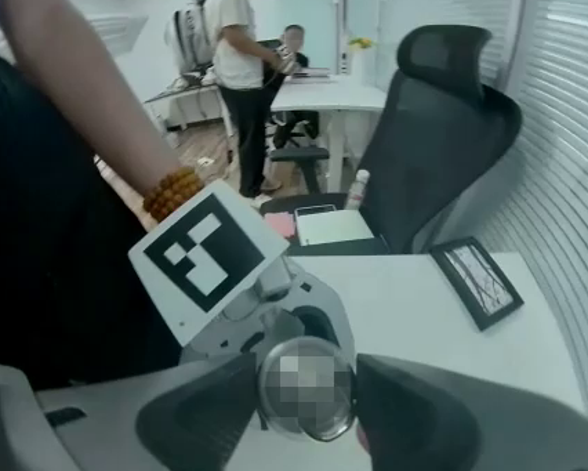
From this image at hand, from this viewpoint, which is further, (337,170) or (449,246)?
(337,170)

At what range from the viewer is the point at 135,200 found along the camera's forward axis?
6.316 feet

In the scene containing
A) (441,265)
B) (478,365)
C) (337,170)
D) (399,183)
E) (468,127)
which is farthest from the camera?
(337,170)

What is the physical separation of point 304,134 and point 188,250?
249.1 cm

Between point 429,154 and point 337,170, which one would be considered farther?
point 337,170

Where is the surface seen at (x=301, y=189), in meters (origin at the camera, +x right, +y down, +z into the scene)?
(0.064, -0.397, 1.798)

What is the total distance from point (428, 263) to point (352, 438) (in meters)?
0.270

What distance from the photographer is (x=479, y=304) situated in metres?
0.224

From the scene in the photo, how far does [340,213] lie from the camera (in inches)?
31.36

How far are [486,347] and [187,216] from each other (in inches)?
14.38

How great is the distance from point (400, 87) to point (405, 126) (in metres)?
0.147

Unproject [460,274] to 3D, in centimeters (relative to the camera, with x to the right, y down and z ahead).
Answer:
(25.7, 5.6, 26.4)

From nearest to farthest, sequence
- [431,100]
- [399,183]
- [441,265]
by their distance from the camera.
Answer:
1. [441,265]
2. [431,100]
3. [399,183]

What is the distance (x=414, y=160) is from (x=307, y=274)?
531 millimetres

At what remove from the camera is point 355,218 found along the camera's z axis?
77.1 cm

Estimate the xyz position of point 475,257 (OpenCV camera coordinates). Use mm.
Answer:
(309, 33, 282)

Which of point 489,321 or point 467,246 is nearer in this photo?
point 489,321

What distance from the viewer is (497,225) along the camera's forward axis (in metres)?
0.387

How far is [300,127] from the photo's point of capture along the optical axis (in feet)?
7.355

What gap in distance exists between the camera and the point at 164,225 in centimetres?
10.6

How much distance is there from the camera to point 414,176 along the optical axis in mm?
521

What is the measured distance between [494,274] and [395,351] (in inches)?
9.04

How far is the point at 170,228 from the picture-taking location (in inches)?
4.21
